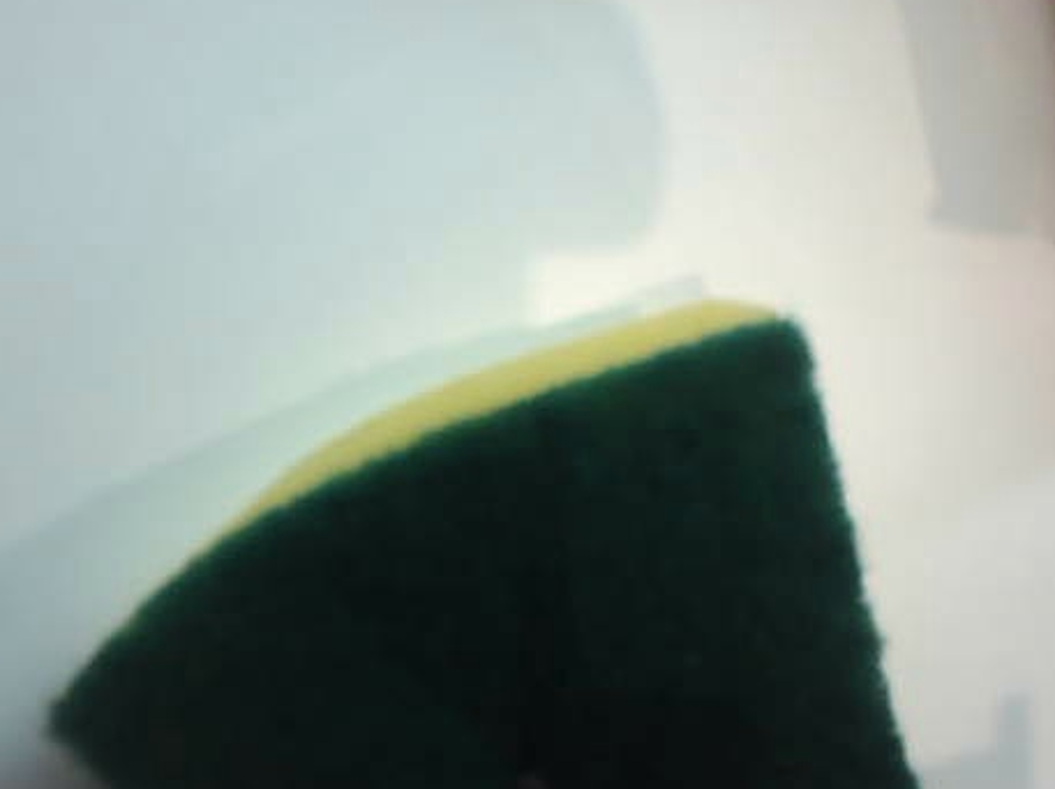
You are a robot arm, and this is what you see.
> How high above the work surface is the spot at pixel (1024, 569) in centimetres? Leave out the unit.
0.0
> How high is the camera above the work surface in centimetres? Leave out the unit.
10.3
